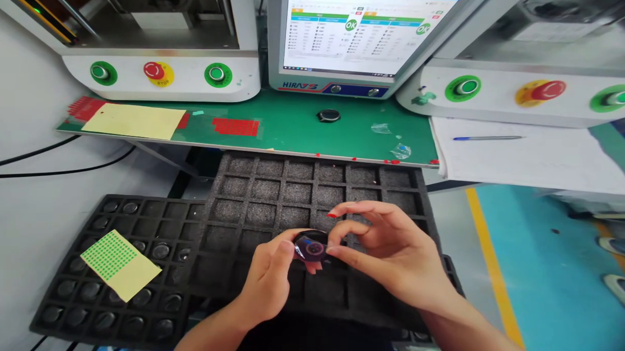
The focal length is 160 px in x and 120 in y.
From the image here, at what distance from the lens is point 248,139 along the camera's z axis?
1.073 feet

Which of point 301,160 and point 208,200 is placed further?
point 301,160

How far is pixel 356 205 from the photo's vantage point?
6.62 inches

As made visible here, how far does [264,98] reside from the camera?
1.276 ft

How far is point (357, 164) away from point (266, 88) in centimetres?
34.0

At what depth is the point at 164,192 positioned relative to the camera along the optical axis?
2.223ft

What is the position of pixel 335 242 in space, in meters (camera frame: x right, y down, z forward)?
(0.020, 0.087, 0.173)

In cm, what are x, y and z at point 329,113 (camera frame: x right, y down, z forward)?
(3.1, -17.8, 37.9)

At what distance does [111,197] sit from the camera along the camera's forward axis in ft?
1.214

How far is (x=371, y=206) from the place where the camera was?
168mm

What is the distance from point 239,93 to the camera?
1.086ft

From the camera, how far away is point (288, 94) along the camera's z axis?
0.409m

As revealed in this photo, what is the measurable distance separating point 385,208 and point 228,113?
38.2 cm

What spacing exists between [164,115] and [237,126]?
175 mm

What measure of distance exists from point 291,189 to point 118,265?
1.734ft

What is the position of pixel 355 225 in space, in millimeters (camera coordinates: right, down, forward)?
(43, 71, 195)

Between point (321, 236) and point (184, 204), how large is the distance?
442mm

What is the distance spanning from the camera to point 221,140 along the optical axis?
31.3cm

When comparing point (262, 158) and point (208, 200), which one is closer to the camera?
point (208, 200)

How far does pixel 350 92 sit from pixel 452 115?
228mm
